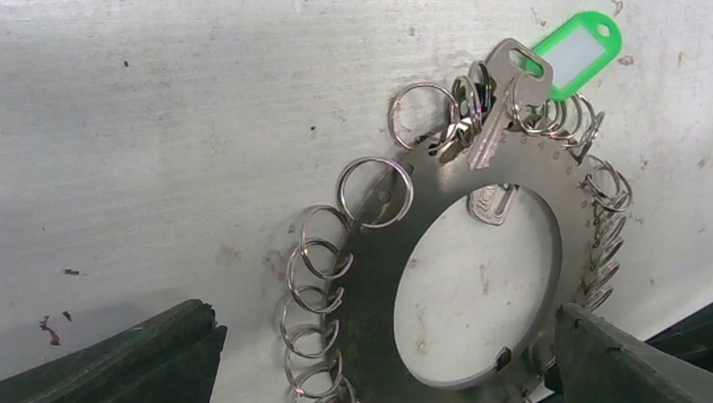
The distance from the camera to the spot at (580, 266) is 248 millimeters.
Given the spot at (570, 67) and the spot at (33, 253), the farther one from the lens is the spot at (570, 67).
The spot at (248, 402) sits 182 millimeters from the camera.
The spot at (484, 156) lies at roughly 196 millimeters from the camera.
From the look of it, the spot at (150, 395) is 111 millimeters from the camera.
The Euclidean distance from the spot at (484, 156) to the spot at (249, 92) measures 82 millimeters.
The spot at (249, 92) sits 162 millimeters from the camera.
The segment joining the spot at (580, 266) and the spot at (33, 253) has a length of 208 millimeters.
